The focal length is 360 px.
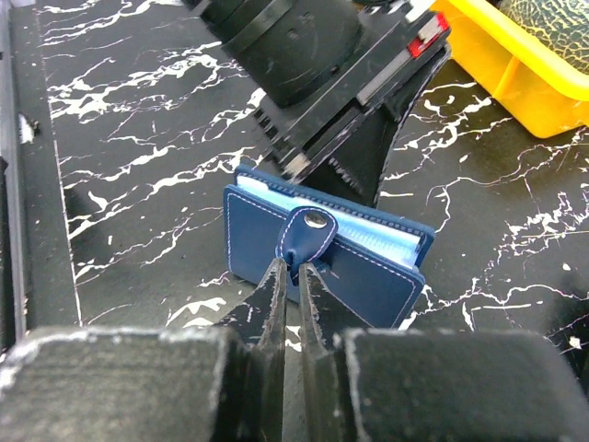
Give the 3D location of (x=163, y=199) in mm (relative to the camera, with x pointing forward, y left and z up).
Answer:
(266, 100, 19)

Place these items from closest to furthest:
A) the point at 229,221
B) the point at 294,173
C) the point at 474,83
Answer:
the point at 294,173, the point at 229,221, the point at 474,83

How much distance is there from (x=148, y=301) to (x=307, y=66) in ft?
0.546

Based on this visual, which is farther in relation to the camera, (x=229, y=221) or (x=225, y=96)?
(x=225, y=96)

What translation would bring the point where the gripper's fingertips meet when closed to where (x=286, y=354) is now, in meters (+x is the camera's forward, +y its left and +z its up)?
(0.055, 0.005, -0.054)

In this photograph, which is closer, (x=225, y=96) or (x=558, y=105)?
(x=558, y=105)

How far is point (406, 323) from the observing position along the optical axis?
21.2 centimetres

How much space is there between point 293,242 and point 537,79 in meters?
0.238

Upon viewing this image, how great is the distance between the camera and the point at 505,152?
28.0cm

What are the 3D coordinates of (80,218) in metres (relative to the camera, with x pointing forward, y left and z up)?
(0.259, 0.157, 0.005)

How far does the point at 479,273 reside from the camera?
22.6 centimetres

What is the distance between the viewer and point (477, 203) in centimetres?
25.5

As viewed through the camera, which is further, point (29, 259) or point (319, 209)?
point (29, 259)

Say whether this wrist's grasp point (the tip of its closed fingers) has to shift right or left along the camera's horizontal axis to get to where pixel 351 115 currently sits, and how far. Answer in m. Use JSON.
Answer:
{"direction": "right", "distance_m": 0.026}

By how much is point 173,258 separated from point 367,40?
0.174 meters

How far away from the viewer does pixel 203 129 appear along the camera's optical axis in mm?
304

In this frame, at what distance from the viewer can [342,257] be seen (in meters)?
0.155

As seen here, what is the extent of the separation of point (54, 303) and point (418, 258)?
8.64 inches

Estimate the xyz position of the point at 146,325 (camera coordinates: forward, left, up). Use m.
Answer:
(0.216, 0.091, -0.060)

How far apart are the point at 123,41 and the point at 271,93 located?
0.994 feet

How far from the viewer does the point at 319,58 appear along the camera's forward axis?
0.497 ft

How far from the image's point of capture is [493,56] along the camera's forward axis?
289 millimetres

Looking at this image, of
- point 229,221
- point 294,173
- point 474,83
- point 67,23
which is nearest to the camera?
point 294,173

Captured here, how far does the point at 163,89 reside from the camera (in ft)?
1.097

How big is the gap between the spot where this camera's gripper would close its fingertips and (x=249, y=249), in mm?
54

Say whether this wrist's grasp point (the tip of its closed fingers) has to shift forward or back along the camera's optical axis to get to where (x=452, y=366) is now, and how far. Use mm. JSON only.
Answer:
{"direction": "back", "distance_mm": 117}

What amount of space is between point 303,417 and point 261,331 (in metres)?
0.129
